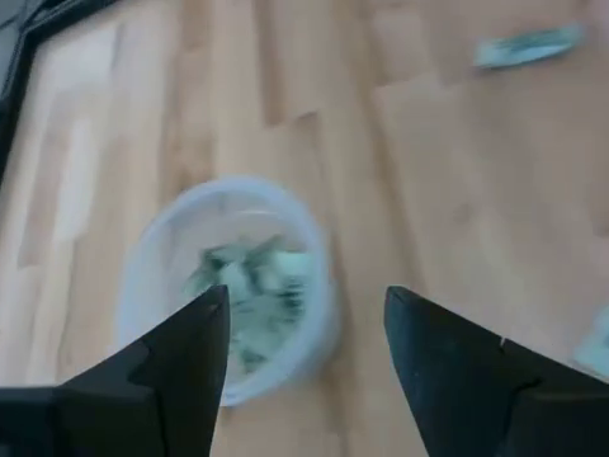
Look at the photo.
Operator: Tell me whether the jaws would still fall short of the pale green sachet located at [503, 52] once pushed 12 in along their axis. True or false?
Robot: False.
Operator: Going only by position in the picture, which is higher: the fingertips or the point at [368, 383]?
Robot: The fingertips.
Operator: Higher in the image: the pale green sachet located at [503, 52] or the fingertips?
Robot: The pale green sachet located at [503, 52].
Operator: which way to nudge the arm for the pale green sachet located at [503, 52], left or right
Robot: Right.
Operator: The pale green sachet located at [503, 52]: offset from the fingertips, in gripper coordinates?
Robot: Right: 5.3 in, up: 2.9 in and forward: 7.2 in.
